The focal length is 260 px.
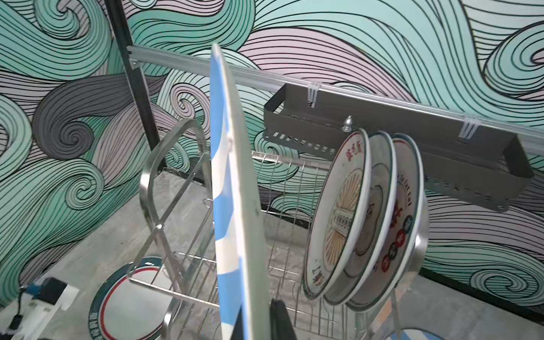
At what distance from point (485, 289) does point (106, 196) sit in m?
1.074

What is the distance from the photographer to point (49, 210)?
0.642m

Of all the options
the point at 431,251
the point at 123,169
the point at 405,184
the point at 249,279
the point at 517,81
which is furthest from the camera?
the point at 123,169

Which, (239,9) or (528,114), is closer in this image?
(528,114)

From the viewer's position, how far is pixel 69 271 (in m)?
0.627

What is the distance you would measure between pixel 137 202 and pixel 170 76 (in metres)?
0.384

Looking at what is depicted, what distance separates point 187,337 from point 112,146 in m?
0.547

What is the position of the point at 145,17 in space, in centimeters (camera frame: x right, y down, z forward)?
(-32.1, -36.3, 63.4)

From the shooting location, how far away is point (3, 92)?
497 mm

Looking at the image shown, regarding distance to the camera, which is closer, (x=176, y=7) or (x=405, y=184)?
(x=405, y=184)

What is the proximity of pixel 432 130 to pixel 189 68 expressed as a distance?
0.555m

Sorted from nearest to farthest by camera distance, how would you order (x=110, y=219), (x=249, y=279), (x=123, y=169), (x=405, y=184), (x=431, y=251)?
(x=249, y=279)
(x=405, y=184)
(x=431, y=251)
(x=110, y=219)
(x=123, y=169)

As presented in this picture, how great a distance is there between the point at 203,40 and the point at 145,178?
42.3 cm

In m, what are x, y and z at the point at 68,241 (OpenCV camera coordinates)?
(-0.583, 0.192, 0.712)

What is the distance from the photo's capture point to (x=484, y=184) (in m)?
0.365

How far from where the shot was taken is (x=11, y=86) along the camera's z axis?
50.7 cm

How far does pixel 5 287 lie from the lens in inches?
23.45

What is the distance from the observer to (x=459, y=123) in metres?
0.447

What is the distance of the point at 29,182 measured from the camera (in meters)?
0.585

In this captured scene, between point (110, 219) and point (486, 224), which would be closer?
point (486, 224)

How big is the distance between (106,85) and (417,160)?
0.770m

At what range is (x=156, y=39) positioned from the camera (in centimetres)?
65.7

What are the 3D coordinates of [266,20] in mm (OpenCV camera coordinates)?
(-11, -286, 520)
